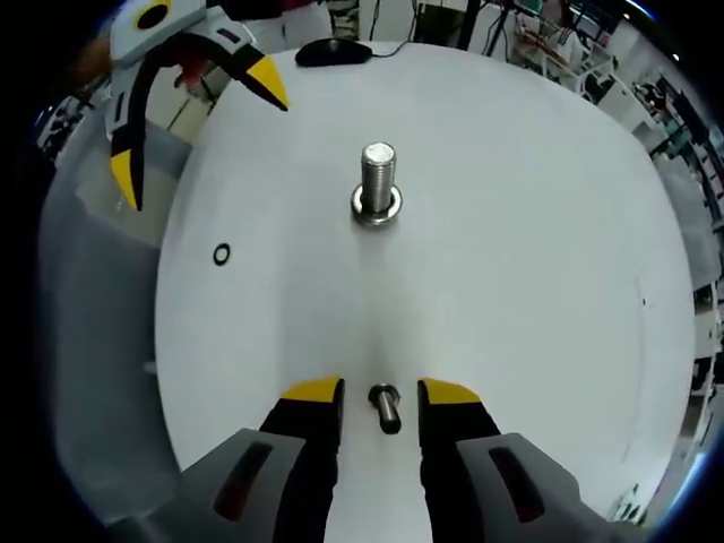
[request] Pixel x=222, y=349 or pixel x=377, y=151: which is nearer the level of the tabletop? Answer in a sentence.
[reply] Pixel x=222, y=349 is lower.
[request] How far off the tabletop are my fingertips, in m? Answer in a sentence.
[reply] The drop is 0.028m.
